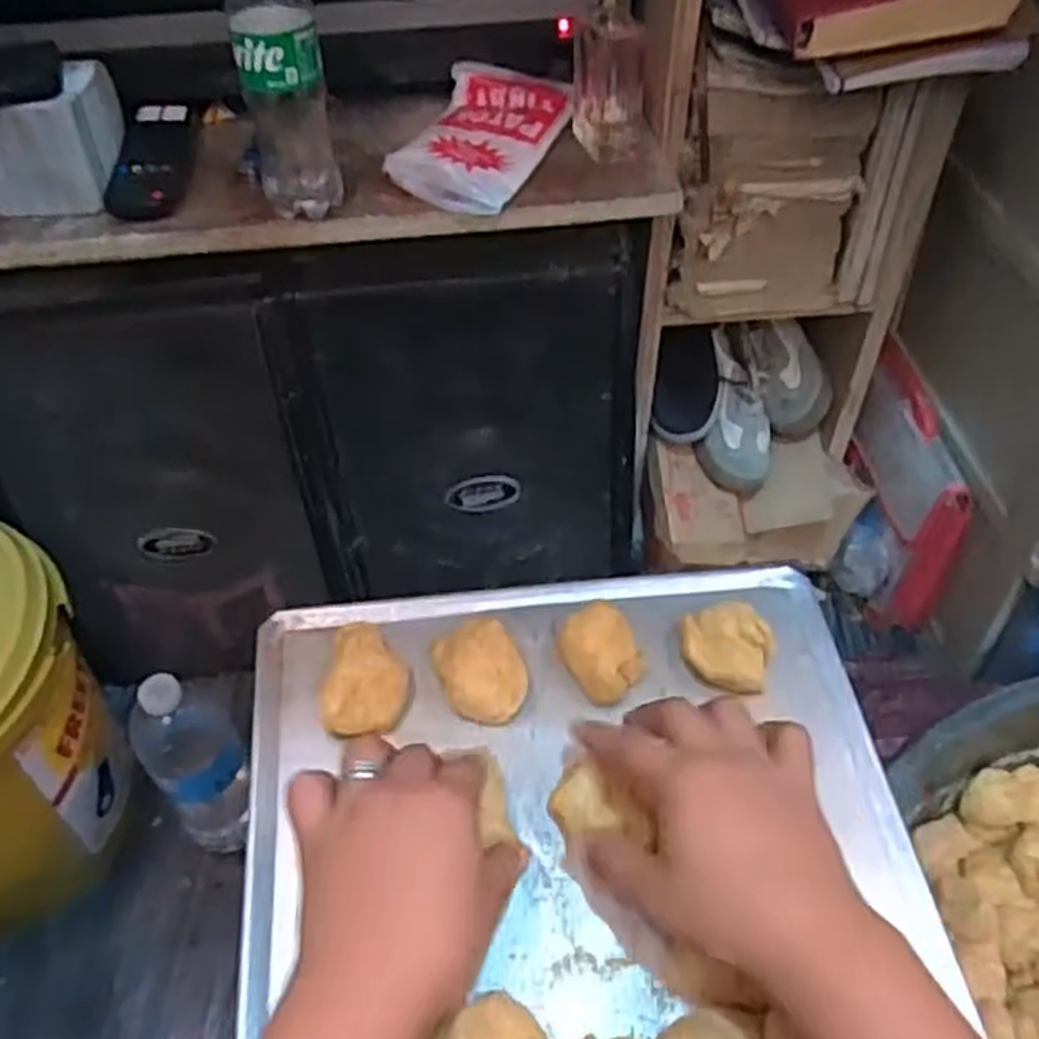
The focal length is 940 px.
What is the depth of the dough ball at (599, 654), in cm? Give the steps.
Edge pixels: (573, 612), (624, 698)
Actual size ~ 5.5 cm
Size in pixels = sqrt((624 - 573)**2 + (698 - 612)**2) = 100 px
Depth = focal length * actual size / size in pixels = 940 * 5.5 / 100 = 51.7 cm
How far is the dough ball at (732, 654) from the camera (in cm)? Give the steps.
Edge pixels: (680, 648), (774, 648)
Actual size ~ 5.2 cm
Size in pixels = 774 - 680 = 94 px
Depth = focal length * actual size / size in pixels = 940 * 5.2 / 94 = 52.0 cm
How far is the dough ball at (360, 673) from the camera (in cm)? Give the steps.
Edge pixels: (363, 623), (363, 735)
Actual size ~ 6.1 cm
Size in pixels = 735 - 623 = 112 px
Depth = focal length * actual size / size in pixels = 940 * 6.1 / 112 = 51.2 cm
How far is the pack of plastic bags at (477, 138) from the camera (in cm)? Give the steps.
Edge pixels: (526, 74), (431, 205)
Actual size ~ 12.2 cm
Size in pixels = sqrt((526 - 431)**2 + (205 - 74)**2) = 162 px
Depth = focal length * actual size / size in pixels = 940 * 12.2 / 162 = 70.8 cm
